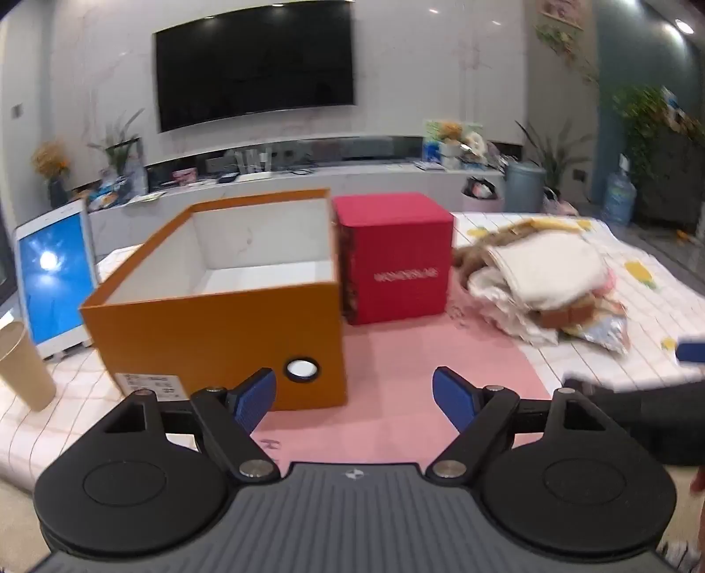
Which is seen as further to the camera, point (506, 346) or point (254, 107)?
point (254, 107)

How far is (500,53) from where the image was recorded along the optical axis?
5.034 ft

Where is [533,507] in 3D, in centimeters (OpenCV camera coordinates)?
(3.3, 3.9, 4.4)

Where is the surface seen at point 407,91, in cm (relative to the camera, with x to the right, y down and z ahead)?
(31.1, -119.9, 167.1)

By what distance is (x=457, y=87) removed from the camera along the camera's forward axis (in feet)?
5.45

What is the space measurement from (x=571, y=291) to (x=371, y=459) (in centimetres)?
25.3

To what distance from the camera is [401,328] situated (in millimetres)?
356

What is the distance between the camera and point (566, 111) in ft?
5.65

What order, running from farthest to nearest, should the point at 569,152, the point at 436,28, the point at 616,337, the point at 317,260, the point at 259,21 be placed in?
the point at 569,152 > the point at 436,28 > the point at 259,21 > the point at 317,260 > the point at 616,337

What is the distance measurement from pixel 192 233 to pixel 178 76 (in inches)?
66.53

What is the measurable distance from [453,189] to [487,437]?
1.85m

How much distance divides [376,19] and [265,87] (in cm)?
77.9

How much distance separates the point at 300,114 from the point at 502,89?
1294mm

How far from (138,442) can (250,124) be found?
2.02m

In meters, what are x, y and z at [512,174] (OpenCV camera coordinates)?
(0.774, -0.590, 1.413)

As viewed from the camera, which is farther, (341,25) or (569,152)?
(569,152)

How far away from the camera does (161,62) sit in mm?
1328

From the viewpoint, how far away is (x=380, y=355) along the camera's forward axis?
0.32 meters

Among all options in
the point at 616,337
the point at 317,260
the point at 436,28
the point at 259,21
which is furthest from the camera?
the point at 436,28

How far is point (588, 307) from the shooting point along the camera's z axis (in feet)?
0.97

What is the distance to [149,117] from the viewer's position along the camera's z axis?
156.0cm

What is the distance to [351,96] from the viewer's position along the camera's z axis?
1.60 m

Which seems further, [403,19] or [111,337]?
[403,19]
